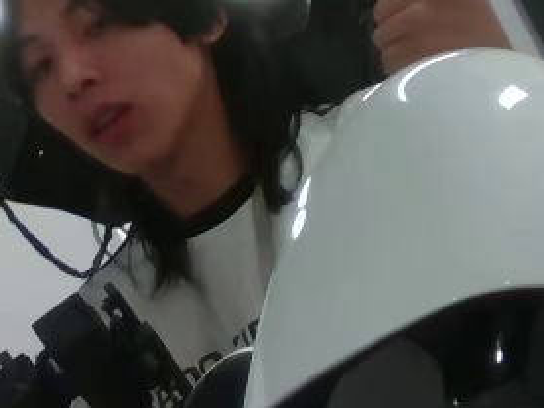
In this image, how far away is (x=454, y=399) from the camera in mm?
269

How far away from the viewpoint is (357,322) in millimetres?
303

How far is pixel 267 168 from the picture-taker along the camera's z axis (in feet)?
3.24

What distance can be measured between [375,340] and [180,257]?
2.520 feet

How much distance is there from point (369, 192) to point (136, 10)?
1.986 ft

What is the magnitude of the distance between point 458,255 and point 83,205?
35.64 inches

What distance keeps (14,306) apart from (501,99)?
126.5 cm

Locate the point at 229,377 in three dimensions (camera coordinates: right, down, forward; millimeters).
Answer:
(-20, 81, 561)

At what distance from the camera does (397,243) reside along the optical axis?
30.0cm

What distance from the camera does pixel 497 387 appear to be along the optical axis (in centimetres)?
26.1

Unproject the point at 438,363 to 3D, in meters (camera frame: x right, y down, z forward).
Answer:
(0.037, 0.036, 0.275)

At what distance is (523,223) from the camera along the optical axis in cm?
27.3

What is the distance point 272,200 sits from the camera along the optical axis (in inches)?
38.59

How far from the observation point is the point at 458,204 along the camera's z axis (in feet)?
0.95

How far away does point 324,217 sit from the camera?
0.34 m

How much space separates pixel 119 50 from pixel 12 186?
1.016 ft

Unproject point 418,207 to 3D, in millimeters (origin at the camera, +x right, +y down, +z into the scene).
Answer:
(36, 1, 300)
